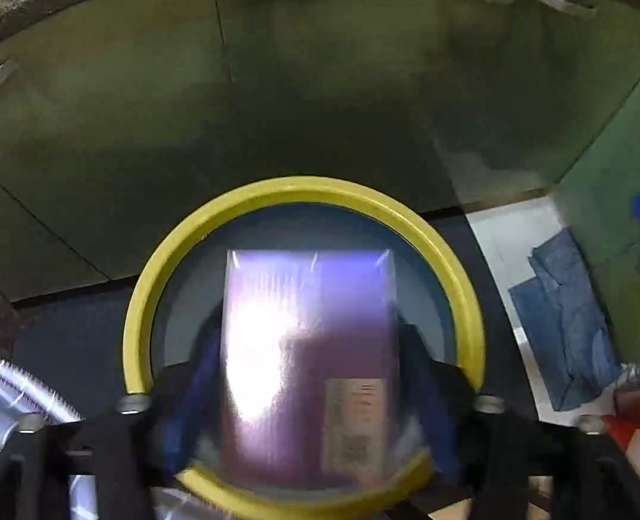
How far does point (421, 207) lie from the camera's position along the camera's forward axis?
2.919 ft

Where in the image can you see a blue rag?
[565,317]

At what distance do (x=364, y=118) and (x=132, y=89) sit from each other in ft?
1.11

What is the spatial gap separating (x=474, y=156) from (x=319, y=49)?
46.9 centimetres

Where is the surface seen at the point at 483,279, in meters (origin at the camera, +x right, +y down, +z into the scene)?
(0.459, 0.059, 0.955)

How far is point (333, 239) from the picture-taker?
0.908 feet

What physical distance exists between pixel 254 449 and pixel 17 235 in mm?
724

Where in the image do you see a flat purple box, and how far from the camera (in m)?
(308, 359), 0.100 m

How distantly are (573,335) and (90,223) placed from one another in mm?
1228

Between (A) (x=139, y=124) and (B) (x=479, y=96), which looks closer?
(A) (x=139, y=124)

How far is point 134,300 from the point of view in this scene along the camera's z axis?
0.22 m

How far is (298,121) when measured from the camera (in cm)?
50.6

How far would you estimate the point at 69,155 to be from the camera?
16.57 inches

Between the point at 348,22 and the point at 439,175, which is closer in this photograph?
the point at 348,22

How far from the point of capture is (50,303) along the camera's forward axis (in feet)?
2.79

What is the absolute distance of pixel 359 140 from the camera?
1.914ft

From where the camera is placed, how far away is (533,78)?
507mm

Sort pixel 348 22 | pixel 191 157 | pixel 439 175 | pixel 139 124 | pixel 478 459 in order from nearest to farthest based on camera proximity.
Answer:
pixel 478 459 → pixel 348 22 → pixel 139 124 → pixel 191 157 → pixel 439 175

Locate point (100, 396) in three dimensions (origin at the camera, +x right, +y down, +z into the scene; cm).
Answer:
(-56.4, 36.1, 77.7)
